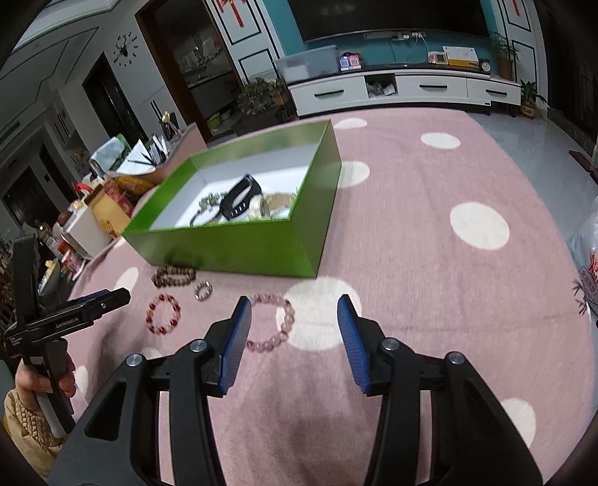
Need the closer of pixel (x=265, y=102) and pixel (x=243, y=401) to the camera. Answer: Pixel (x=243, y=401).
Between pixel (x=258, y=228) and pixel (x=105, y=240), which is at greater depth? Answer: Pixel (x=105, y=240).
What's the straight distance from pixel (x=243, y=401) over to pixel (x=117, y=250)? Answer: Around 0.453 m.
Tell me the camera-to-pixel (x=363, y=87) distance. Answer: Around 1.405 m.
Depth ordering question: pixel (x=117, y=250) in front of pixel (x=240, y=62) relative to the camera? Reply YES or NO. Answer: YES.
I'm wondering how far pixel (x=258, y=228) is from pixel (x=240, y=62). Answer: Around 2.297 m.
